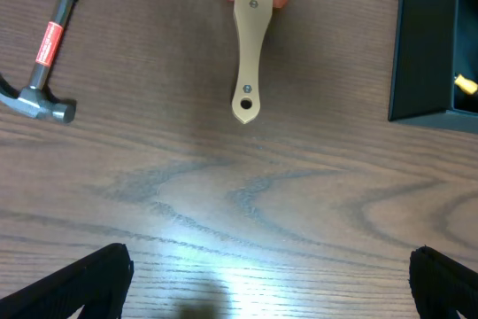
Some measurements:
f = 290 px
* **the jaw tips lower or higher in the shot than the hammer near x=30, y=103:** lower
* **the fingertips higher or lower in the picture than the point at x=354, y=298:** higher
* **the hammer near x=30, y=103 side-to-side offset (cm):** left by 19.1
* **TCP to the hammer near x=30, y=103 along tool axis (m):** 0.152
